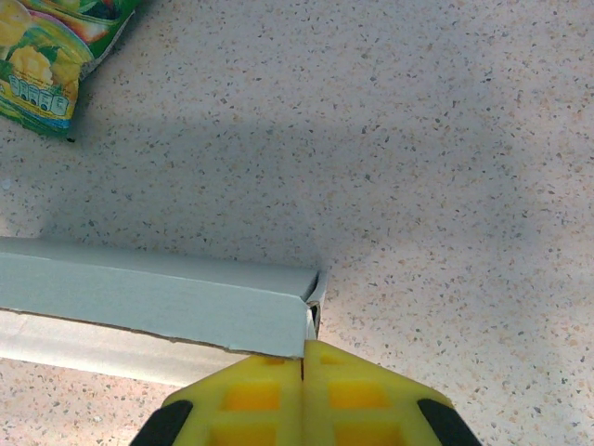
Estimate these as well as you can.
Along the tool axis, the box at pixel 205,304 sits beyond the tool tip by 10 mm.
The lateral and vertical move bringing the gripper in line with the box at pixel 205,304 is 26 mm to the left and 10 mm up.
Measured sideways from the fingers, the position of the green packet is 154 mm to the left.
